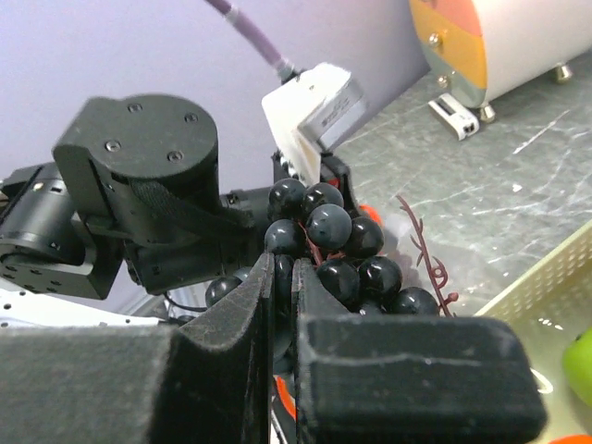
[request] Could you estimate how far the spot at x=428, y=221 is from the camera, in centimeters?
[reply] Maybe 54.0 cm.
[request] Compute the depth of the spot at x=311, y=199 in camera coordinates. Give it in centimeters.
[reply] Estimated at 16.7 cm.
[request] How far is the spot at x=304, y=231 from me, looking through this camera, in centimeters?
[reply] About 15.9 cm.
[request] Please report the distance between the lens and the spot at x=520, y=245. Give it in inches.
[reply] I'd estimate 18.0 in.
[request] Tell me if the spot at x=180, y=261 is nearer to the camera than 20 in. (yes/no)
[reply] Yes
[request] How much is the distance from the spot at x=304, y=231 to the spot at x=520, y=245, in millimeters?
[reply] Roughly 408 mm in a straight line.
